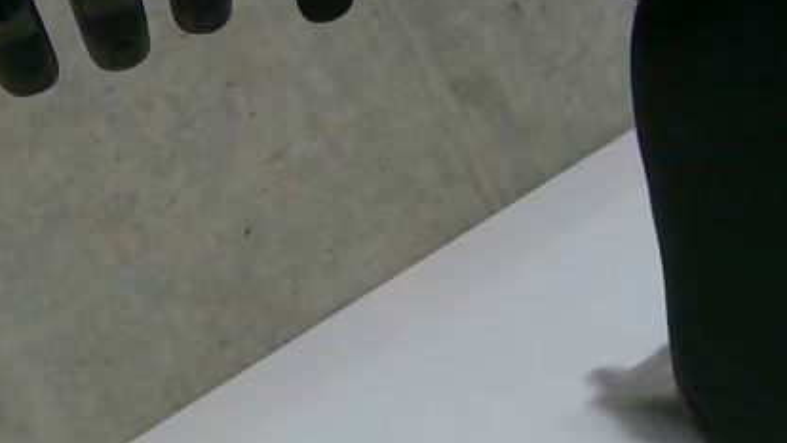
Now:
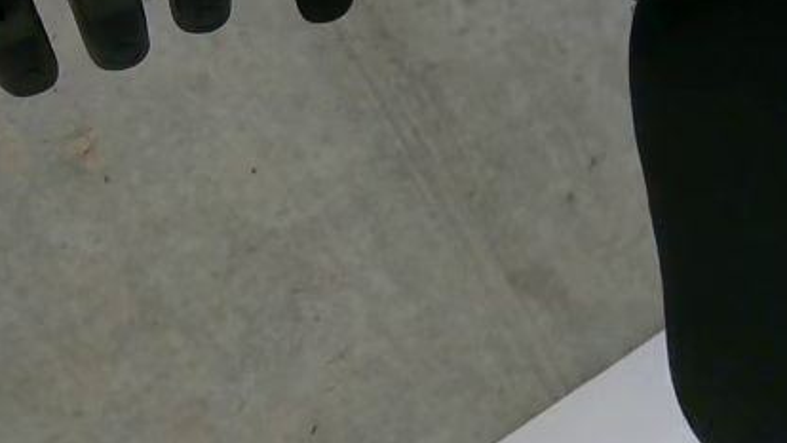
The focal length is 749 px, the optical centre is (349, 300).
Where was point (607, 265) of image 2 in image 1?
[548, 79]
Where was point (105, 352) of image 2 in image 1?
[22, 138]
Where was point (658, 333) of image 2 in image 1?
[594, 153]
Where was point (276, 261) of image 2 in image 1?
[210, 49]
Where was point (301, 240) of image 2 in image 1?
[236, 29]
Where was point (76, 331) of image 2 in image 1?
out of view
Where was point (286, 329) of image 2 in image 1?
[219, 124]
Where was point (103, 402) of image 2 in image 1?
[20, 192]
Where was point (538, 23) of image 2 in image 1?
out of view
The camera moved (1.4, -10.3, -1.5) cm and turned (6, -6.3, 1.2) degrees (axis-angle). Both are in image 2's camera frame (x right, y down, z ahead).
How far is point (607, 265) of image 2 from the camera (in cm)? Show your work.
In image 1: (548, 79)
Lens distortion: small
Without the rotation = (548, 79) rotated by (-6, 6.3, -1.2) degrees = (629, 151)
Shift in y = 151 - 265 = -114 px
Pixels from centre = 151 - 300 = -149 px
Depth = (focal length · move down - pixels from centre · move ahead) / shift = (749 · (-10.3) - (-149) · (-1.5)) / (-114) = (-7714.7 - 223.5) / (-114) = -7938.2 / (-114) = 69.6 cm
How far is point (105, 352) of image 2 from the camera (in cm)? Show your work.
In image 1: (22, 138)
Lens distortion: small
Without the rotation = (22, 138) rotated by (-6, 6.3, -1.2) degrees = (118, 229)
Shift in y = 229 - 352 = -123 px
Pixels from centre = 229 - 300 = -71 px
Depth = (focal length · move down - pixels from centre · move ahead) / shift = (749 · (-10.3) - (-71) · (-1.5)) / (-123) = (-7714.7 - 106.5) / (-123) = -7821.2 / (-123) = 63.6 cm
